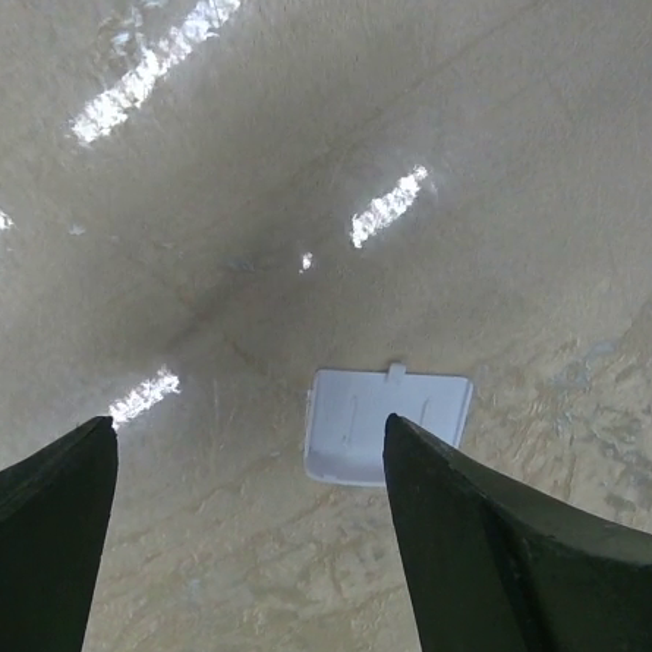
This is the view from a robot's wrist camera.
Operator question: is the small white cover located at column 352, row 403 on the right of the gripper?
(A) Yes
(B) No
(A)
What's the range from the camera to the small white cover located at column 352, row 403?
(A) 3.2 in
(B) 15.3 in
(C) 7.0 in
(C)
